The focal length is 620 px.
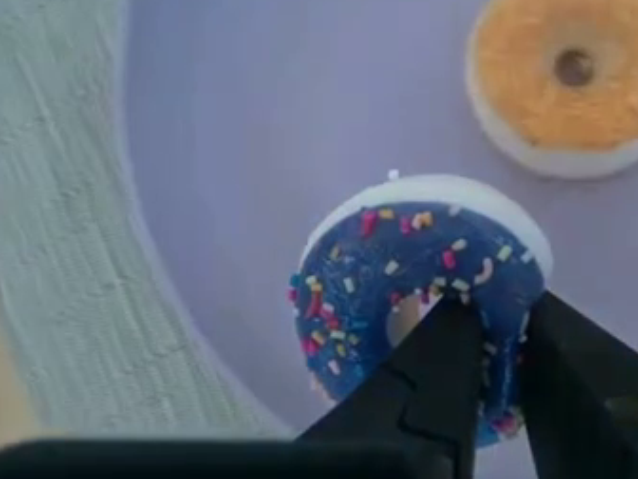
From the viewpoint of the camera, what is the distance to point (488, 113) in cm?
13.2

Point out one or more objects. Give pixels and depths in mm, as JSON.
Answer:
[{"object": "pale grey woven mat", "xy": [31, 107], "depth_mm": 203}, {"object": "small orange-iced mini donut", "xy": [583, 61], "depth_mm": 122}]

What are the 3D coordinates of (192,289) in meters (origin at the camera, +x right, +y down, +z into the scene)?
(-0.030, 0.012, 0.158)

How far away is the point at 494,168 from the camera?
0.490ft

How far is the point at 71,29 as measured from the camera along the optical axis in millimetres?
197

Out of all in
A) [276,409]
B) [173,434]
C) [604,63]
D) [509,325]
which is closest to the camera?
[509,325]

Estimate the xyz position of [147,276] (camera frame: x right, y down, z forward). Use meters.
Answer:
(-0.049, 0.011, 0.190)

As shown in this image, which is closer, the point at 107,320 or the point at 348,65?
the point at 348,65

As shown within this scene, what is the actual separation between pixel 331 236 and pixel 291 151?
7.1 centimetres

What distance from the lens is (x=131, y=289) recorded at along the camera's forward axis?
19.2 cm

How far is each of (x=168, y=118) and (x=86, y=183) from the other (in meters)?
0.05

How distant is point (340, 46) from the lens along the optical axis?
0.16 metres

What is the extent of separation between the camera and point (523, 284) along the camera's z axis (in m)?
0.09

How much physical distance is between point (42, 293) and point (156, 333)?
0.132ft

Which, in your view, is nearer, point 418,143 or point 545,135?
point 545,135

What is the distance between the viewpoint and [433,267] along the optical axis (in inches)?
3.69

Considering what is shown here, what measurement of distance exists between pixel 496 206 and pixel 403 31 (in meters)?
0.08

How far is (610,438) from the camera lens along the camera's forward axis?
0.06m
